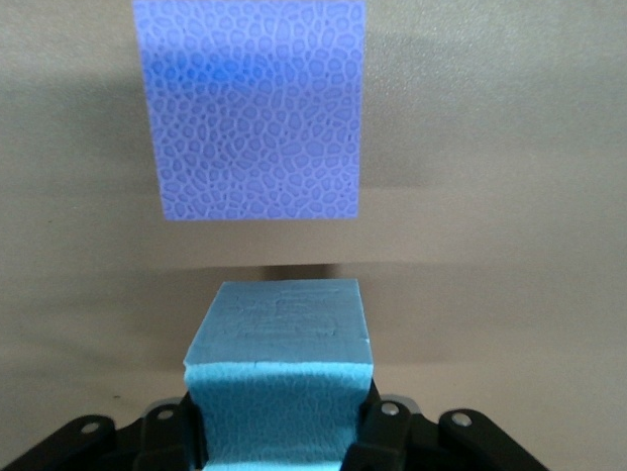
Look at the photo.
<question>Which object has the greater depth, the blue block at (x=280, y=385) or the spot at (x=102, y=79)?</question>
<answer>The spot at (x=102, y=79)</answer>
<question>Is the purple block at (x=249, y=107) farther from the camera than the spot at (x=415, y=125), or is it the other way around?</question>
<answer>The spot at (x=415, y=125)</answer>
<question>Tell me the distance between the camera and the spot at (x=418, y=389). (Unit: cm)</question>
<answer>About 23.0 cm</answer>
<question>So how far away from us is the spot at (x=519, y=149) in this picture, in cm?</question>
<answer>About 17.9 cm</answer>
